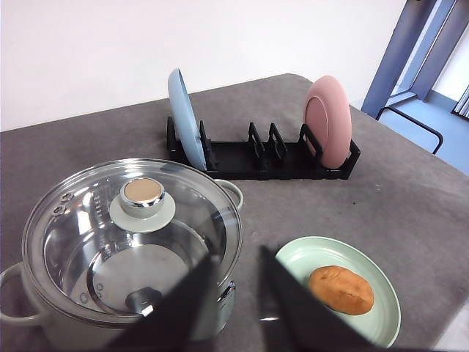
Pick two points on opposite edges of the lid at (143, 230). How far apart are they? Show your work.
Physical size ≈ 23.9 cm
Endpoints: (31, 277), (228, 195)
Apparent size = √((228 - 31)² + (277 - 195)²) = 213 px
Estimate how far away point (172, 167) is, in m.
0.479
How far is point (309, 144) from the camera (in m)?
0.767
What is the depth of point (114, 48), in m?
0.735
